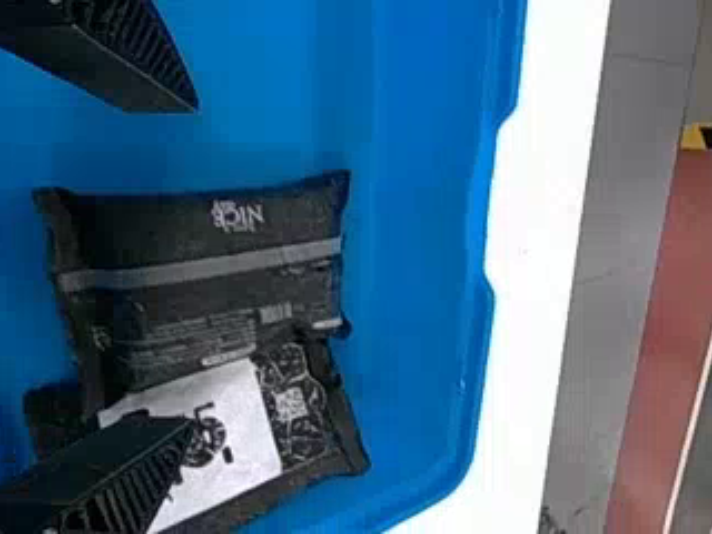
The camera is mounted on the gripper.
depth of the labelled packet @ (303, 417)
24.1 cm.
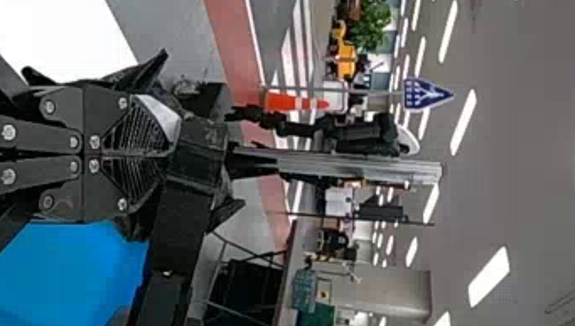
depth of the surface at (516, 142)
377.6 cm.
